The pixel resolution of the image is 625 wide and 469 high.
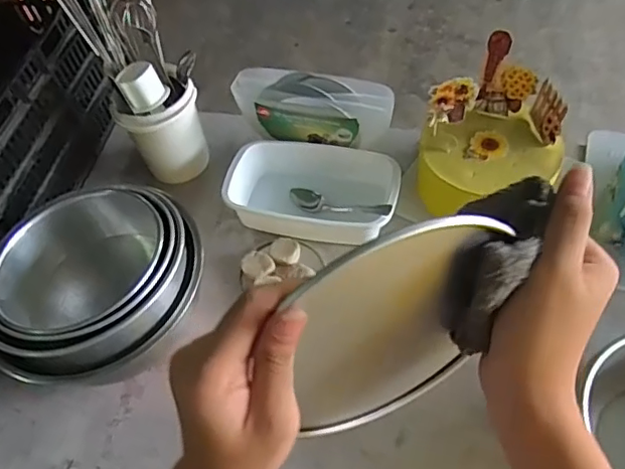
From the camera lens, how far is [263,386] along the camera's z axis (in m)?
0.227

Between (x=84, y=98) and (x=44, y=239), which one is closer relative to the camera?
(x=44, y=239)

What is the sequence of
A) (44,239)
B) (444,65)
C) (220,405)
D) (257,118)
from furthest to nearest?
(444,65) > (257,118) > (44,239) > (220,405)

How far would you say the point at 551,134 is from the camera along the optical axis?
704 mm

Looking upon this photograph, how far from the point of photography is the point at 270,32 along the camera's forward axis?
2.242 meters

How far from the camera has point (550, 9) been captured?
209.9cm

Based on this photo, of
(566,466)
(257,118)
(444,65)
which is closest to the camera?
(566,466)

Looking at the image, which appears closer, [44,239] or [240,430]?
[240,430]

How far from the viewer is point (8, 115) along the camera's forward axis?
704 millimetres

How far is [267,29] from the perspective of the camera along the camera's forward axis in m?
2.248

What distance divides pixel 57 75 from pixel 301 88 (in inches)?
13.41

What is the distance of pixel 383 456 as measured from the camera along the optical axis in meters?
0.594

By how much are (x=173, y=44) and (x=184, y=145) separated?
1373mm

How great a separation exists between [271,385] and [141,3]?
2.107ft

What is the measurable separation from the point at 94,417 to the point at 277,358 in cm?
50.8

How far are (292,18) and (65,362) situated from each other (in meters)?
1.943

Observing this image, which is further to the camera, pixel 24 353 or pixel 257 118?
pixel 257 118

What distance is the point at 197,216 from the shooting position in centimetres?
82.2

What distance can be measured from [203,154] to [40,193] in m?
0.235

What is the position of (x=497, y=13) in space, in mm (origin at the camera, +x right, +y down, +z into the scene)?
(687, -820, 2090)

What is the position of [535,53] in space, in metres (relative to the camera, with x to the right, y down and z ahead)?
(0.760, -0.615, 1.916)

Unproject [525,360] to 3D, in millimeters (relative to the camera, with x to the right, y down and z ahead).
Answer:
(96, 57, 253)

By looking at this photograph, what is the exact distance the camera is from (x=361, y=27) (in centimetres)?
213.8
